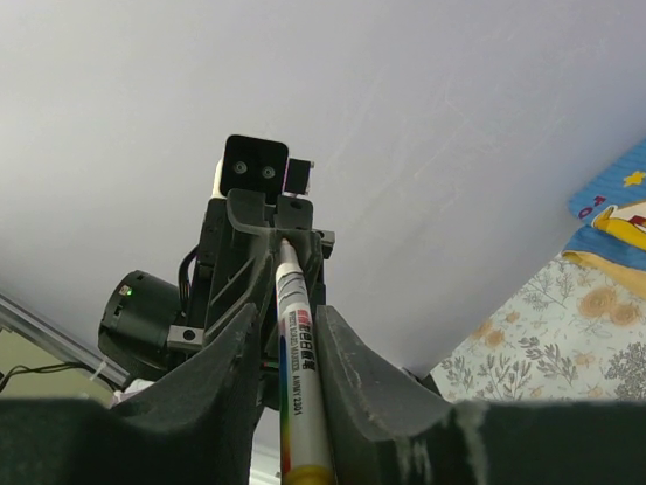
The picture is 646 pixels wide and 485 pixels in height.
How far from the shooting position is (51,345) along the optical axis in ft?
2.383

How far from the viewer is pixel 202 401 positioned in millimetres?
76

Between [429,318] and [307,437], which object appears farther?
[429,318]

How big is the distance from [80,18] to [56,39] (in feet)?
0.131

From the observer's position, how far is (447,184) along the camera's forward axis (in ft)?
2.365

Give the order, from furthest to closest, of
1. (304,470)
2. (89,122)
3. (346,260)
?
(346,260)
(89,122)
(304,470)

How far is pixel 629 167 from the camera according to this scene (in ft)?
2.277

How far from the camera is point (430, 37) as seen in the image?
653 mm

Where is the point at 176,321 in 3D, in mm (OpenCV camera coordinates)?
(-94, 51, 316)

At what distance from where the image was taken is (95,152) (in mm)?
656

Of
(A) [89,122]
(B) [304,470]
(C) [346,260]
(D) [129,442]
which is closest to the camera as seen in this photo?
(D) [129,442]

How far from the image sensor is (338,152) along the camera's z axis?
0.690m

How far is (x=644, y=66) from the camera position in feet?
2.280

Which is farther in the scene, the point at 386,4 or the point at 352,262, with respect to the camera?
the point at 352,262

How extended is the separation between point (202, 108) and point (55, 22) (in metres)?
0.201

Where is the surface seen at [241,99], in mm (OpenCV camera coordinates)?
(-107, -184, 653)

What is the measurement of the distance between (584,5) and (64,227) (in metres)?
0.746

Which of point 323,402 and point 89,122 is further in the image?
point 89,122

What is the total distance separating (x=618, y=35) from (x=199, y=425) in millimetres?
788

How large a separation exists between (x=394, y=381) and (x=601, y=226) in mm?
655

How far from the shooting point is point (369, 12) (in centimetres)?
63.5

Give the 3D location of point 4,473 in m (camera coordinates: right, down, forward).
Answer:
(-0.020, 0.014, 0.030)

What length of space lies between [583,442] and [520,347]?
674mm
